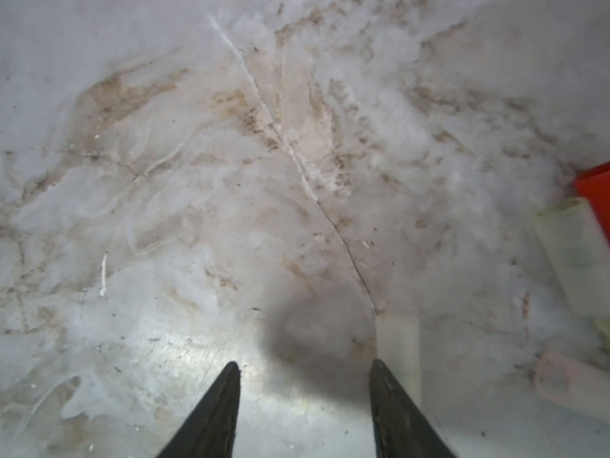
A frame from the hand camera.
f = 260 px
What depth does the camera see the point at <578, 399> at?
I'd say 9.4 centimeters.
At what distance from the camera does the point at <442, 339> appear?
Close to 10.2 centimeters.
Estimate the camera's range to the point at <232, 162>.
Close to 11.1 centimeters.
Camera-to-point at <457, 71> range?
The point at <457, 71> sits about 9.8 centimeters away.
Between the point at <290, 389> and the point at <232, 162>, how far is it?
About 9.3 centimeters apart.
Can you estimate how far the point at <457, 71> is from the point at <442, 339>?
About 9.6 centimeters apart.
The point at <578, 399> to the point at <511, 81>, how far?
Estimated: 11.1 centimeters.
Can you tell if the point at <270, 306> is more than 20 centimeters away from the camera?
nope
